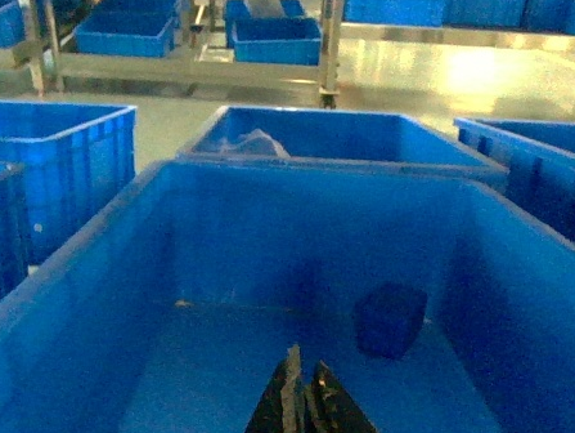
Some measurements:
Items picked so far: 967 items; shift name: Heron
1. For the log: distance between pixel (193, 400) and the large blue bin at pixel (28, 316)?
22.2 cm.
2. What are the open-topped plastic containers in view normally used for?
Holding and storing items
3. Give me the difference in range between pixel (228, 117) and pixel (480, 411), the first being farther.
50.3 cm.
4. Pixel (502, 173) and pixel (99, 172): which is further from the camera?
Pixel (99, 172).
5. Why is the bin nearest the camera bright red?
The bin nearest the camera is not red; it is blue.
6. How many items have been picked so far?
967 items
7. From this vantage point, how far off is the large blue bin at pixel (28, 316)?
21.8 cm.
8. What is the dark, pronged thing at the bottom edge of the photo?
The gripper's fingers
